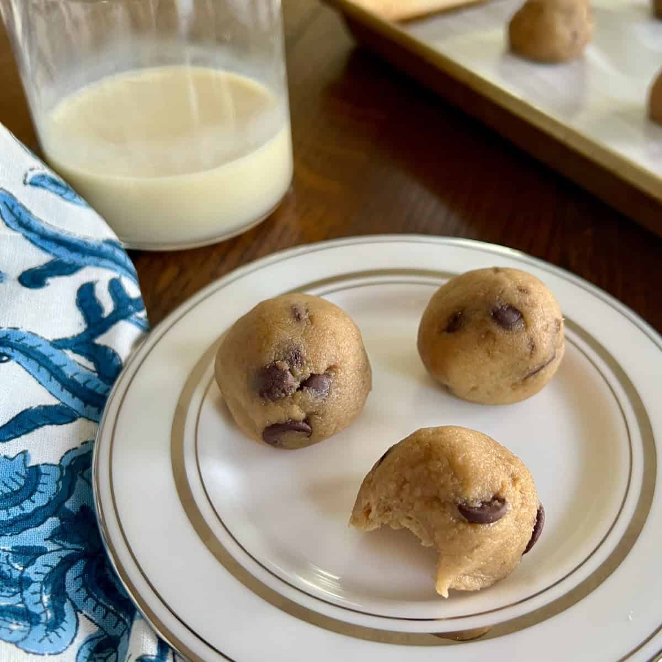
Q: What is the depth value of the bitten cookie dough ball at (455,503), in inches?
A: 9.5
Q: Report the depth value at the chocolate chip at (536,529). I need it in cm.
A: 25.1
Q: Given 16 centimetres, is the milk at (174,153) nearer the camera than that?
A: no
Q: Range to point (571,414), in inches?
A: 11.4
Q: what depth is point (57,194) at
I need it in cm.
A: 30.8
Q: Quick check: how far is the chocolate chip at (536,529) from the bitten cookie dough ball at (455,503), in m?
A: 0.023
